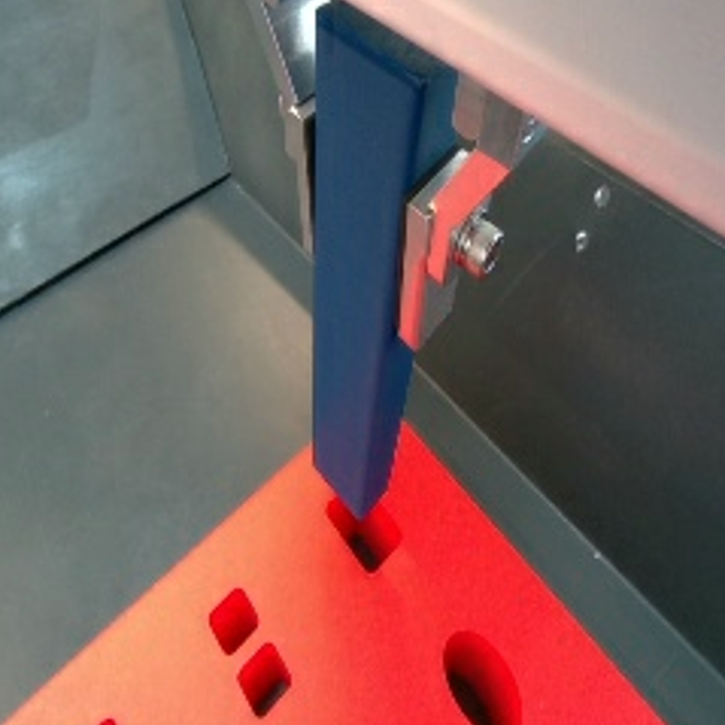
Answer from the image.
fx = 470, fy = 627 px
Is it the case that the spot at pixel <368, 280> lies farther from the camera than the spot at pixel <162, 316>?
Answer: no
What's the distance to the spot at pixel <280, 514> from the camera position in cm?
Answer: 23.8 cm
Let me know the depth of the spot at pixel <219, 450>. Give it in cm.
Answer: 31.3 cm
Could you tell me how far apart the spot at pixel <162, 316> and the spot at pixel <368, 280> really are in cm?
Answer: 28.4 cm
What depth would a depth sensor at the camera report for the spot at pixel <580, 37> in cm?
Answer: 6.5 cm
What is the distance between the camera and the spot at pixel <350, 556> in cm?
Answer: 22.8 cm
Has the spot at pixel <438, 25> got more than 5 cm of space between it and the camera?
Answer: yes
